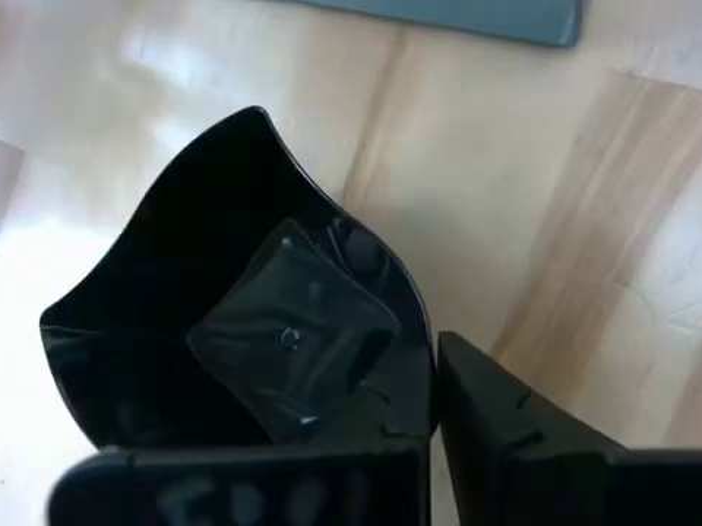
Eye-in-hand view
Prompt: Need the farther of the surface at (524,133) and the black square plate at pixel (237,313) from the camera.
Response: The black square plate at pixel (237,313)

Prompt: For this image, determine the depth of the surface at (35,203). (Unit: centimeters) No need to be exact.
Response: 20 centimeters

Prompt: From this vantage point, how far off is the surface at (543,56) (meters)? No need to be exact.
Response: 0.12 meters

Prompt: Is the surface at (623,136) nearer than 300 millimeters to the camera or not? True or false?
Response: True

